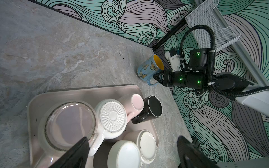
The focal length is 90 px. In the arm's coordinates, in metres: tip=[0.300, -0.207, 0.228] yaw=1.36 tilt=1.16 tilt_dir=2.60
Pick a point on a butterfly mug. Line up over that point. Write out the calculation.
Butterfly mug: pixel (148, 68)
Going straight down, the gripper lands at: (79, 149)
Error right in the image: about 0.200 m
Error up in the image: about 0.307 m
Image right, in the arm's axes = (cos(yaw), sin(yaw)) = (cos(1.36), sin(1.36)) = (0.209, 0.978)
Image up, in the arm's axes = (-sin(yaw), cos(yaw)) = (-0.978, 0.209)
Move = error right * image right + error up * image up = 0.200 * (0.209, 0.978) + 0.307 * (-0.978, 0.209) = (-0.258, 0.260) m
New position = tip + move = (0.300, -0.207) + (-0.258, 0.260) = (0.042, 0.053) m
Distance to move = sqrt((-0.258)^2 + 0.260^2) = 0.366 m
Lined up before the move (within 0.02 m)? 0.366 >= 0.02, so no
